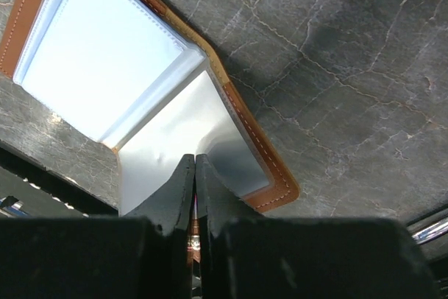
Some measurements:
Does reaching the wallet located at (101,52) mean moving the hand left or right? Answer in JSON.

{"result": "left"}

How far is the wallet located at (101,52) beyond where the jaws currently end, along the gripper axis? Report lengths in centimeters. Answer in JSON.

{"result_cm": 4.4}

